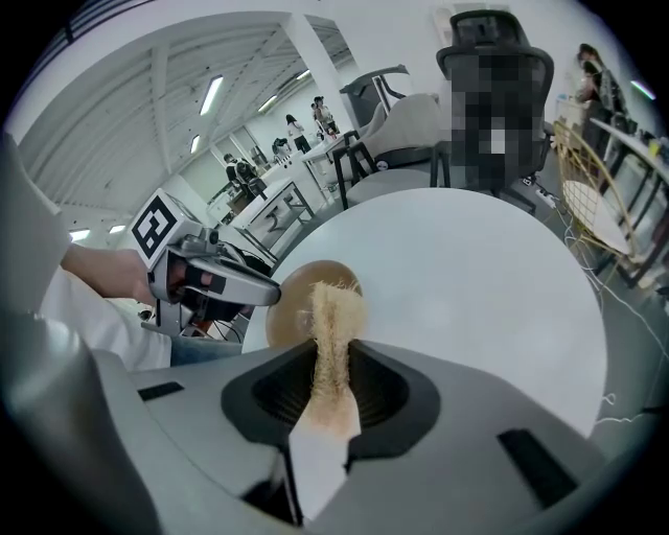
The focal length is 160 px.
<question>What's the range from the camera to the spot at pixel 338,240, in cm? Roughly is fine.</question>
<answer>29 centimetres.</answer>
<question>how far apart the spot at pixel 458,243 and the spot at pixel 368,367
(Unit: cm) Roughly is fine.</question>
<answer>19 centimetres.</answer>
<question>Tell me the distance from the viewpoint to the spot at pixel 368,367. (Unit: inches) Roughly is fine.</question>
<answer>3 inches.</answer>
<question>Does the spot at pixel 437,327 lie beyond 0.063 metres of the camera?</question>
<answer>Yes.</answer>
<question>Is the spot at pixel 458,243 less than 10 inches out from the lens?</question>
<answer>Yes.</answer>
